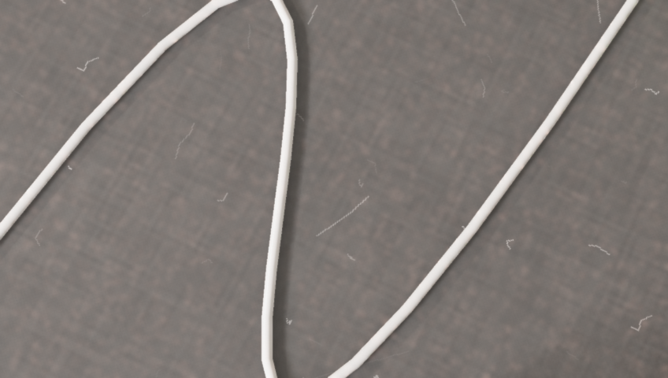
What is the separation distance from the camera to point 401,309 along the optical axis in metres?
0.64

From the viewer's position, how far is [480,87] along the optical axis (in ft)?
2.23

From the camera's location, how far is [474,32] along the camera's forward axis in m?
0.69

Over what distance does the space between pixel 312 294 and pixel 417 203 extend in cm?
5.9

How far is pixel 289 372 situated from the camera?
2.077ft

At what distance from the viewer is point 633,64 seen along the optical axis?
26.89 inches

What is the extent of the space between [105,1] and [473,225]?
18.8 centimetres

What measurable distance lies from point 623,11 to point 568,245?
0.11 m

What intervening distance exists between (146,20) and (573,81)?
0.608 ft

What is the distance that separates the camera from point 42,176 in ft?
2.15

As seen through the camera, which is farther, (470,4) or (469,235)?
(470,4)

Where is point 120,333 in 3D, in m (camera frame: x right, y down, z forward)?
(-0.086, 0.058, 0.638)

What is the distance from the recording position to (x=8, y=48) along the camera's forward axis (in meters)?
0.68

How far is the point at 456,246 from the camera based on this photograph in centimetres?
64.8

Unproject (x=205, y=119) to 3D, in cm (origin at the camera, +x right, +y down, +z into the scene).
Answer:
(-5.4, -2.9, 67.1)

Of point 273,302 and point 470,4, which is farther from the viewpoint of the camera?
point 470,4

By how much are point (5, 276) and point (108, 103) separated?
0.09 metres

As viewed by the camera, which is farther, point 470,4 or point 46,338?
point 470,4

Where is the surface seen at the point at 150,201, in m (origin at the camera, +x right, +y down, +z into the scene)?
(-0.076, 0.005, 0.658)

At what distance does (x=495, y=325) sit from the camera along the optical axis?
0.64m

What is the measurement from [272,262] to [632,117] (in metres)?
0.17
